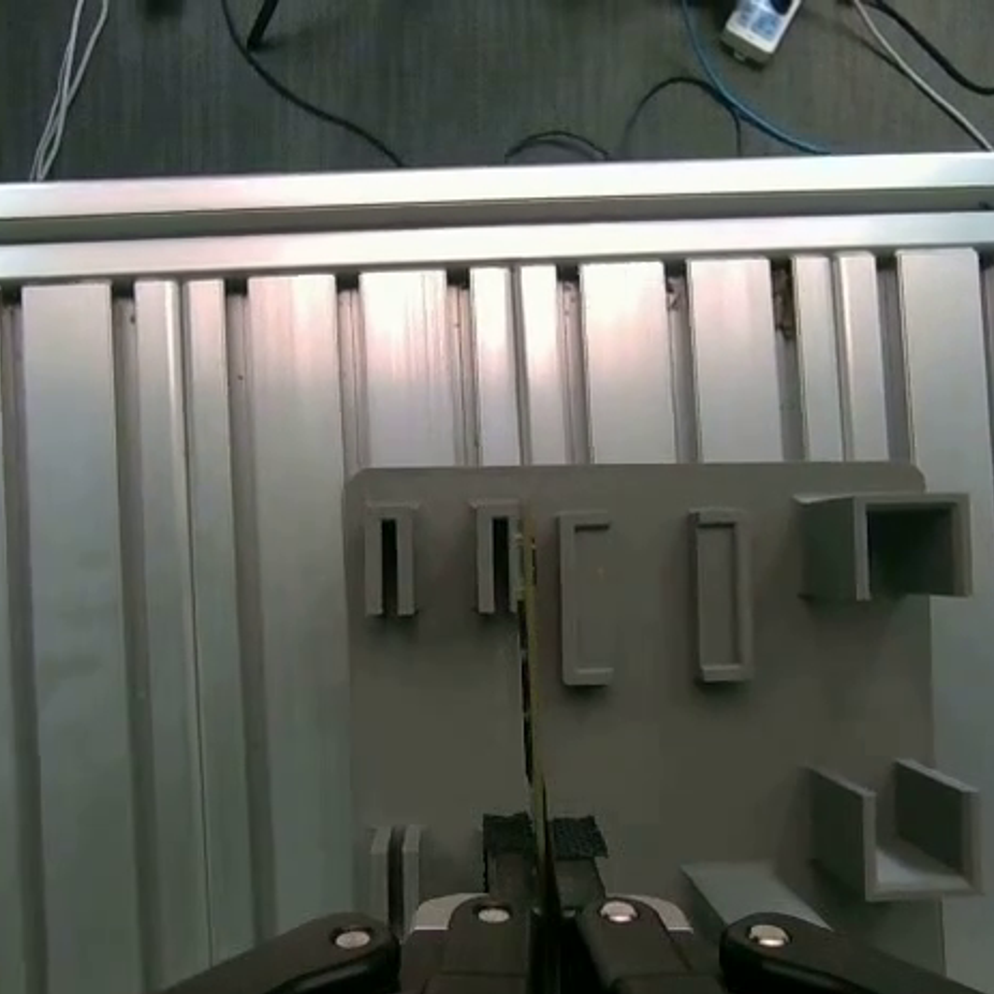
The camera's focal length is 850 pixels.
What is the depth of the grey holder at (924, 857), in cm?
26.3
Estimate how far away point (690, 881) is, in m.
0.29
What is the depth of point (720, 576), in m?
0.29
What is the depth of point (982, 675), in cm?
30.9
